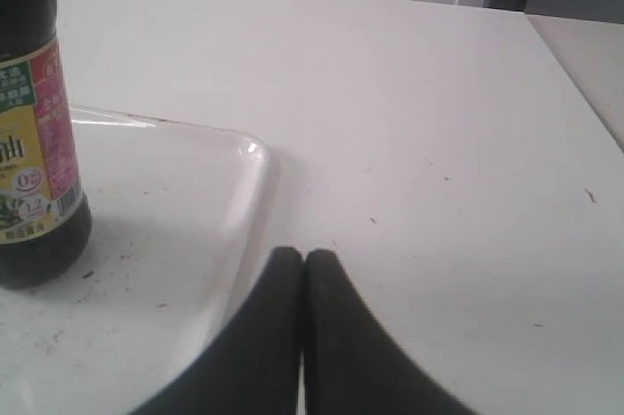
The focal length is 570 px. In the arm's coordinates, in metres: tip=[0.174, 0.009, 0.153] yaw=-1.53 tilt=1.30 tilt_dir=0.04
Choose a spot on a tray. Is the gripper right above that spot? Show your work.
Tray: pixel (45, 364)
Going straight down, the gripper lands: below the picture
Gap right in the picture ≈ -0.111 m
Gap up in the picture ≈ 0.078 m
Picture right, in the arm's axes = (cos(yaw), sin(yaw)) = (cos(-1.53), sin(-1.53)) = (0.041, -0.999)
Picture up, in the arm's axes = (-sin(yaw), cos(yaw)) = (0.999, 0.041)
Move = gap right * picture right + gap up * picture up = -0.111 * (0.041, -0.999) + 0.078 * (0.999, 0.041) = (0.073, 0.114) m
New position = tip + move = (0.174, 0.009) + (0.073, 0.114) = (0.247, 0.123) m
Distance to move = sqrt(0.073^2 + 0.114^2) = 0.135 m
Lined up (within 0.02 m)? 0.135 >= 0.02, so no
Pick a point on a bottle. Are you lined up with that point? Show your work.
Bottle: pixel (5, 150)
Going straight down, the gripper lands: below the picture
Gap right in the picture ≈ -0.128 m
Gap up in the picture ≈ 0.125 m
Picture right, in the arm's axes = (cos(yaw), sin(yaw)) = (cos(-1.53), sin(-1.53)) = (0.041, -0.999)
Picture up, in the arm's axes = (-sin(yaw), cos(yaw)) = (0.999, 0.041)
Move = gap right * picture right + gap up * picture up = -0.128 * (0.041, -0.999) + 0.125 * (0.999, 0.041) = (0.120, 0.133) m
New position = tip + move = (0.174, 0.009) + (0.120, 0.133) = (0.294, 0.142) m
Distance to move = sqrt(0.120^2 + 0.133^2) = 0.179 m
Lined up (within 0.02 m)? 0.179 >= 0.02, so no
